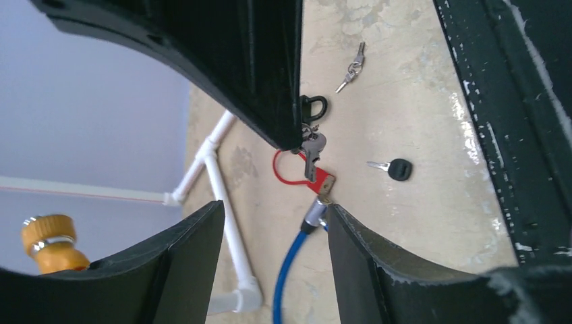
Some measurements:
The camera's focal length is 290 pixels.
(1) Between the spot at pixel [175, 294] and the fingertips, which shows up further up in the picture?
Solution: The fingertips
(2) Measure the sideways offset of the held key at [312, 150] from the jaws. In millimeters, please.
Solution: Right by 20 millimeters
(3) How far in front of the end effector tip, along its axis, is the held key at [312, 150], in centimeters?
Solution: 3 centimeters
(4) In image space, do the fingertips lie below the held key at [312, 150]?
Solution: Yes
